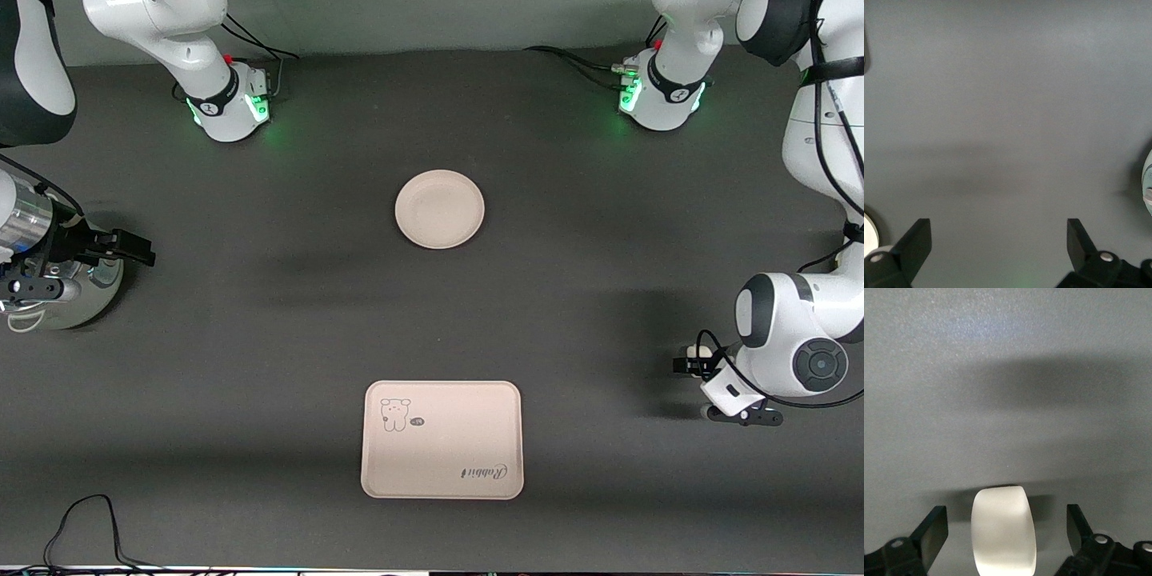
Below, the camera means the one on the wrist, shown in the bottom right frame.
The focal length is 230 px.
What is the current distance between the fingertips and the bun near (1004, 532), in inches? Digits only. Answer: 1.4
